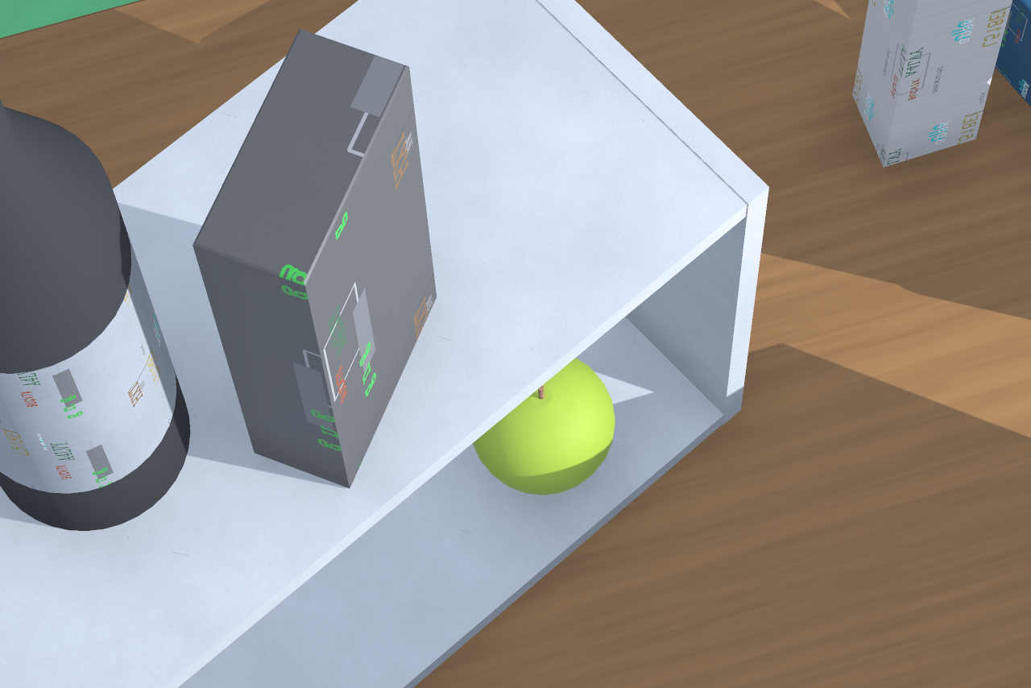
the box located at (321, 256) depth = 35.7 in
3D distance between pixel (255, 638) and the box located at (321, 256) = 15.8 in
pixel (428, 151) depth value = 44.2 in
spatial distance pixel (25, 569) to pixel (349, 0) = 17.7 in
